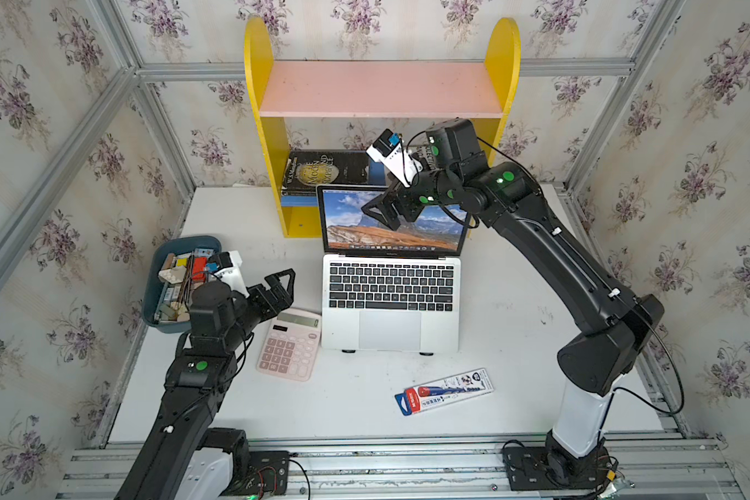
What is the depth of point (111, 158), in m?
0.907
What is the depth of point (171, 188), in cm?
117.3
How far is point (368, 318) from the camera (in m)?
0.888
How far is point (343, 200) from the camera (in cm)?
76.8
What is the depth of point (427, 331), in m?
0.888
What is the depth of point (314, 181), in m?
1.025
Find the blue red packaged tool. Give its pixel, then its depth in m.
(456, 388), 0.836 m
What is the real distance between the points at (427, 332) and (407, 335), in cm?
4.5
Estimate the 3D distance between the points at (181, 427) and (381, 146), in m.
0.466
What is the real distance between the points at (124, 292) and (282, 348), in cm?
41.1
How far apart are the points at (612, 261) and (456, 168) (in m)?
0.791
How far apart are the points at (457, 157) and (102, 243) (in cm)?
78.3
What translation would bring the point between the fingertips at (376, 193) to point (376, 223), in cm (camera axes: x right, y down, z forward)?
0.1, 5.7, 7.0
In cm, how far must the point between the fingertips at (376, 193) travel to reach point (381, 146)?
13.8
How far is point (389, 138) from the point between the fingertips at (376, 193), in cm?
14.4
